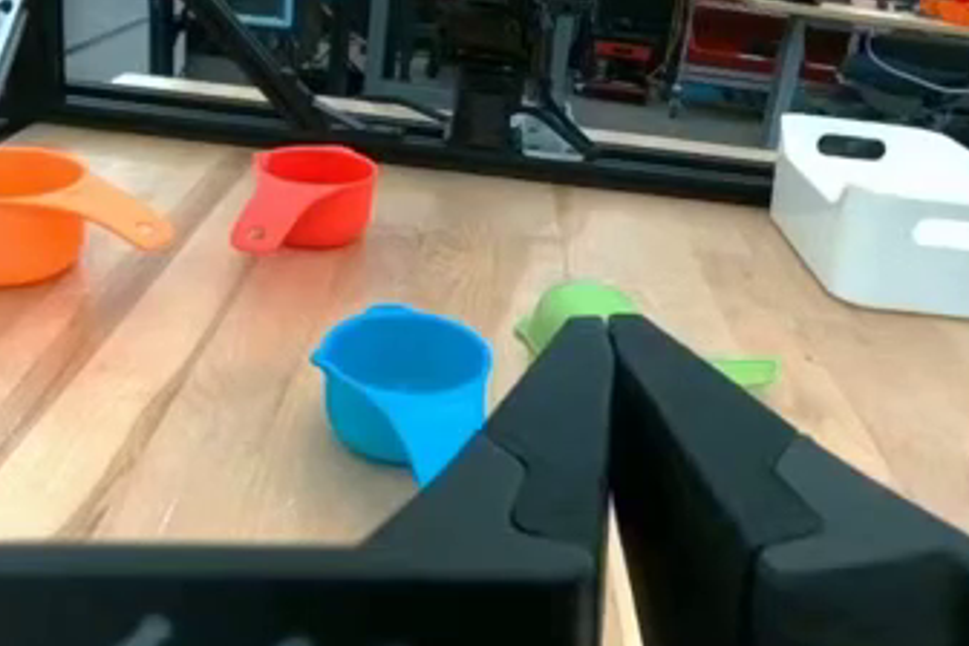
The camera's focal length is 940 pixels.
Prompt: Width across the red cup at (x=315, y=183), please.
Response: ~7.5 centimeters.

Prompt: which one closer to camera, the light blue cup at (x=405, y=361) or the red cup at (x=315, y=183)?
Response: The light blue cup.

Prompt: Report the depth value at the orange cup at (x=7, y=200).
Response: ~45.6 centimeters.

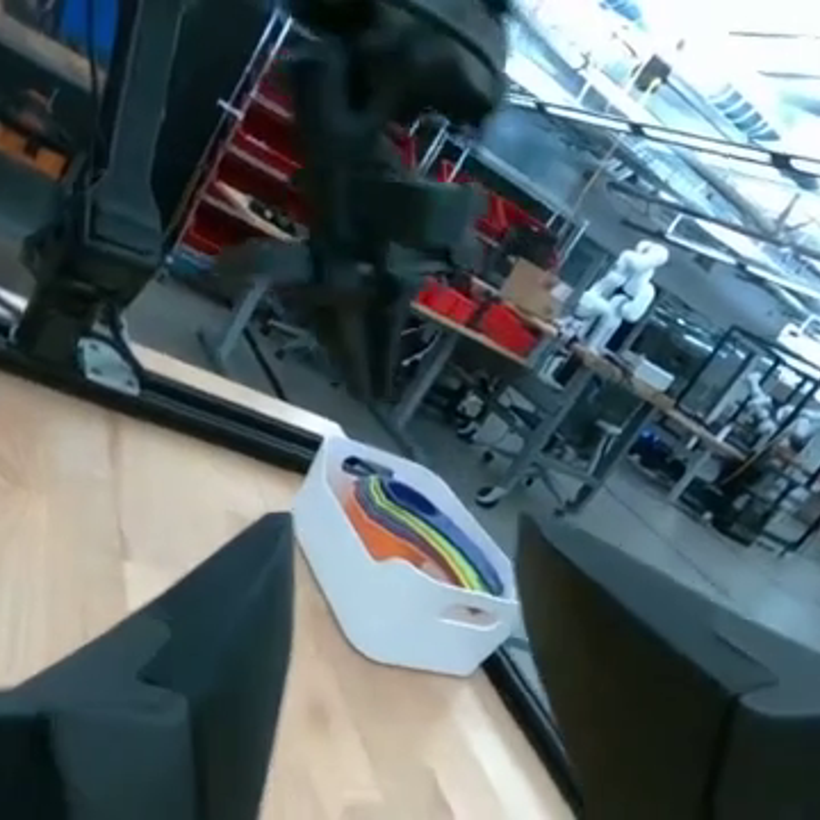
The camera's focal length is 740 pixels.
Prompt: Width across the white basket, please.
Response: ~19.9 centimeters.

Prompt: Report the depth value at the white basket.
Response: ~49.9 centimeters.

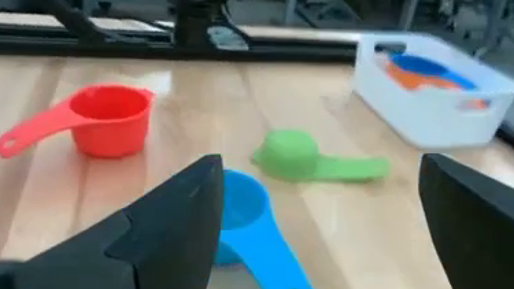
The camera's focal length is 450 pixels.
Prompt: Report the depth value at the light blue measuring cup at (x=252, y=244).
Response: ~28.5 centimeters.

